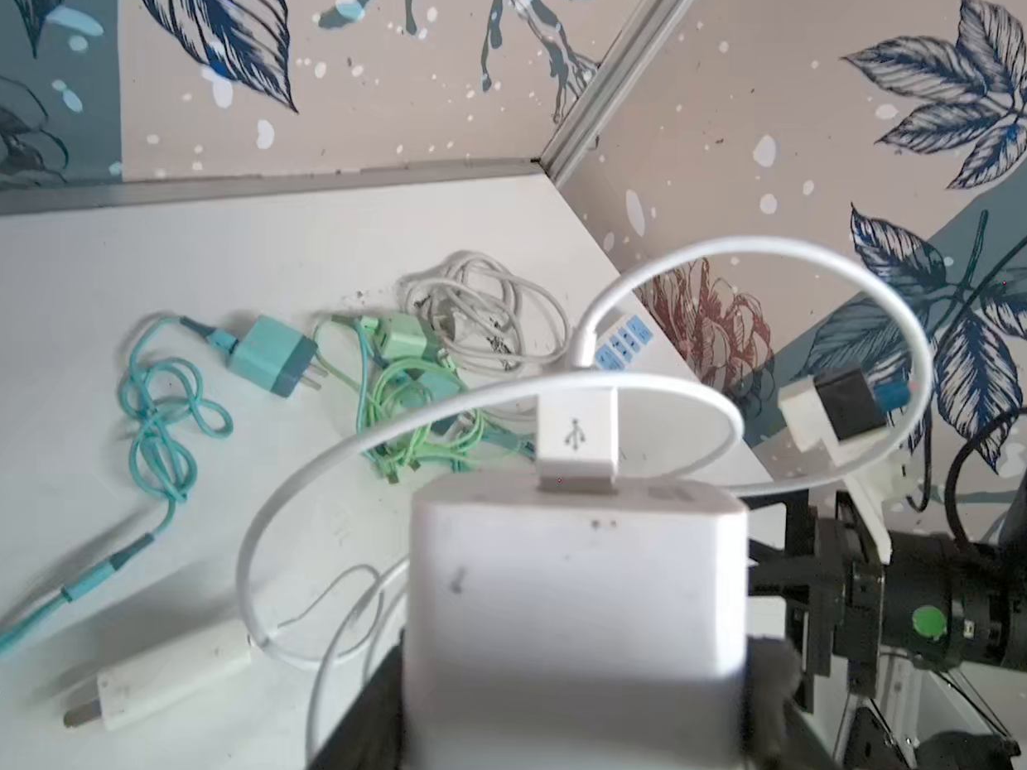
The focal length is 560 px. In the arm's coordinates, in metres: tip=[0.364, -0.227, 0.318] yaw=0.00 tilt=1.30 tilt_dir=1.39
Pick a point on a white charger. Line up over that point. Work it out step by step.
White charger: pixel (575, 637)
Where the gripper would land: (561, 672)
Offset right in the image ~ -0.010 m (measured in the arm's xy plane; from this camera angle, the point appears right of the landing spot)
Offset up in the image ~ -0.003 m
Image right, in the arm's axes = (cos(yaw), sin(yaw)) = (cos(0.00), sin(0.00)) = (1.000, 0.000)
Image up, in the arm's axes = (-sin(yaw), cos(yaw)) = (0.000, 1.000)
Move = offset right * image right + offset up * image up = -0.010 * (1.000, 0.000) + (-0.003) * (0.000, 1.000) = (-0.010, -0.003) m
Goal = tip + move = (0.364, -0.227) + (-0.010, -0.003) = (0.354, -0.230) m
Distance to move = sqrt((-0.010)**2 + (-0.003)**2) = 0.010 m
Already lined up (within 0.02 m)? 0.010 < 0.02, so yes
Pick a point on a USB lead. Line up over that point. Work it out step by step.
USB lead: pixel (575, 431)
Where the gripper would land: (561, 672)
Offset right in the image ~ -0.014 m (measured in the arm's xy plane; from this camera angle, the point appears right of the landing spot)
Offset up in the image ~ 0.024 m
Image right, in the arm's axes = (cos(yaw), sin(yaw)) = (cos(0.00), sin(0.00)) = (1.000, 0.000)
Image up, in the arm's axes = (-sin(yaw), cos(yaw)) = (0.000, 1.000)
Move = offset right * image right + offset up * image up = -0.014 * (1.000, 0.000) + 0.024 * (0.000, 1.000) = (-0.014, 0.024) m
Goal = tip + move = (0.364, -0.227) + (-0.014, 0.024) = (0.350, -0.203) m
Distance to move = sqrt((-0.014)**2 + 0.024**2) = 0.028 m
Already lined up (within 0.02 m)? 0.028 >= 0.02, so no
